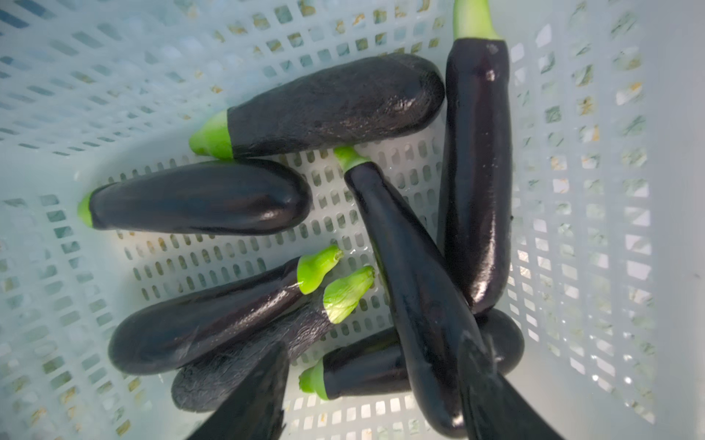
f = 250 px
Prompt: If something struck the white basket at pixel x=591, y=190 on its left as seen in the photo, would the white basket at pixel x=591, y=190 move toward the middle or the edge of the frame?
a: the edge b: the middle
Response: a

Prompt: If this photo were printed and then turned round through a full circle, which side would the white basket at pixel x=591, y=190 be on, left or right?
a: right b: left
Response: a

